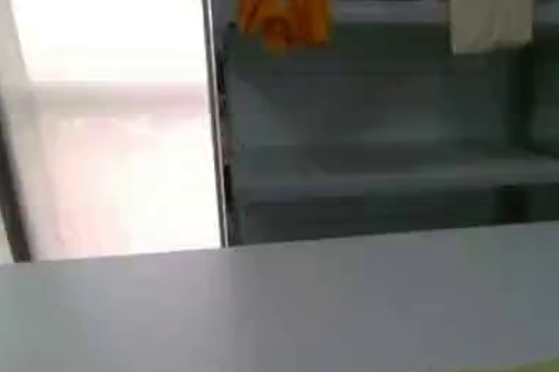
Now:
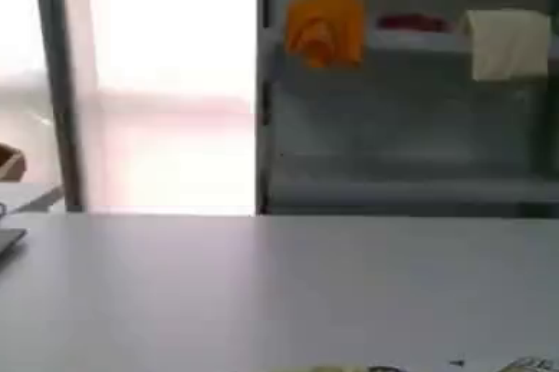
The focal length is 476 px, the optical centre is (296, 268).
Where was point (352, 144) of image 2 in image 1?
[319, 130]
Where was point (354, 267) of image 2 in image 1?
[369, 328]
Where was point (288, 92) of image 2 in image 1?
[244, 76]
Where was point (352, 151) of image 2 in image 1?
[320, 137]
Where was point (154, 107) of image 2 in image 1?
[93, 100]
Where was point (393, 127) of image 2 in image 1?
[362, 108]
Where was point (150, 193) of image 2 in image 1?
[98, 197]
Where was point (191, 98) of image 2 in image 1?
[135, 88]
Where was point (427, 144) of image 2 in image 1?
[400, 124]
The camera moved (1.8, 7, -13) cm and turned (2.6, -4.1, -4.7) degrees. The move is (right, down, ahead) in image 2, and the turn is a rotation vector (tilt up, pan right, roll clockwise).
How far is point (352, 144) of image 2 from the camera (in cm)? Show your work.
In image 1: (319, 130)
Lens distortion: small
Corrected for the turn = (319, 130) rotated by (-2.6, 4.1, 4.7) degrees = (363, 156)
Disparity in y = 156 - 144 = 12 px
Pixels from centre = 156 - 268 = -112 px
Depth = (focal length · move down - pixels from centre · move ahead) / disparity = (476 · 7 - (-112) · (-13)) / 12 = (3332 - 1456) / 12 = 1876 / 12 = 156.3 cm
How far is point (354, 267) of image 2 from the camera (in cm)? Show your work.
In image 1: (369, 328)
Lens distortion: small
Corrected for the turn = (369, 328) rotated by (-2.6, 4.1, 4.7) degrees = (399, 358)
Disparity in y = 358 - 267 = 91 px
Pixels from centre = 358 - 268 = 90 px
Depth = (focal length · move down - pixels from centre · move ahead) / disparity = (476 · 7 - 90 · (-13)) / 91 = (3332 - (-1170)) / 91 = 4502 / 91 = 49.5 cm
